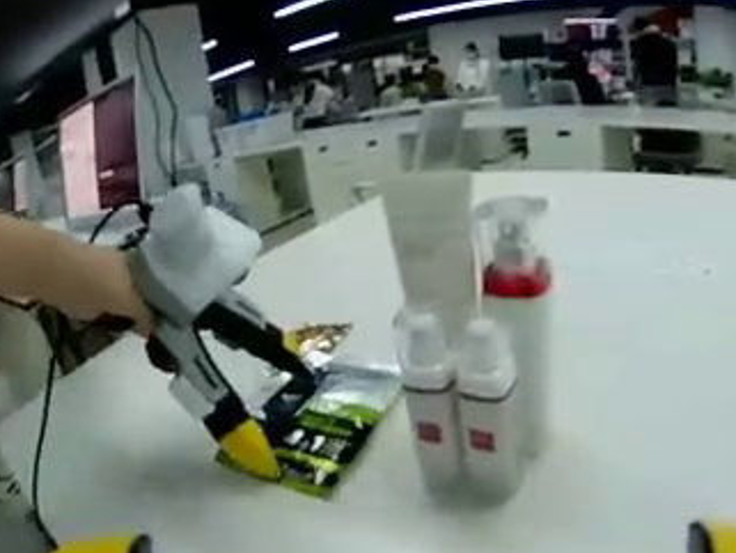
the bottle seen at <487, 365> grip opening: 3 centimetres.
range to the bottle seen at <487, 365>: 24 centimetres.
